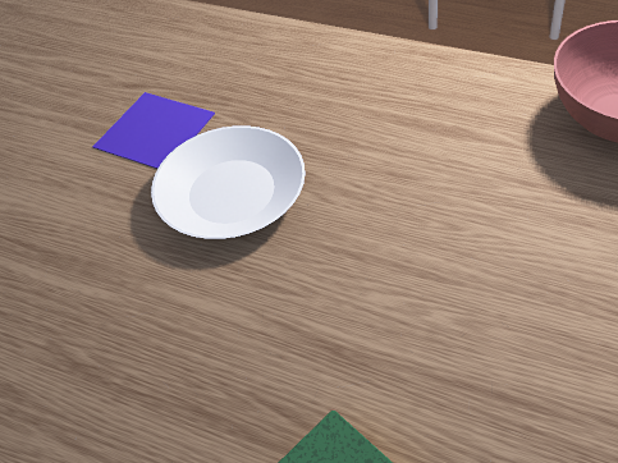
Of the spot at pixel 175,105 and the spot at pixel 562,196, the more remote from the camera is the spot at pixel 175,105.
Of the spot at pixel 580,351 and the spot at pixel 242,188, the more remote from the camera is the spot at pixel 242,188.
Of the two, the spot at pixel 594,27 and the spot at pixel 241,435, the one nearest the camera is the spot at pixel 241,435.
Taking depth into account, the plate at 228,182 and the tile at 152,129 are 141 mm apart.
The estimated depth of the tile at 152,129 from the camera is 912 mm.
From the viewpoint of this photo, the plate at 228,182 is 839 mm away.
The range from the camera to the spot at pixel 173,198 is 821 mm.
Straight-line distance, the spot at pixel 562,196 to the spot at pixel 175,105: 479 mm.
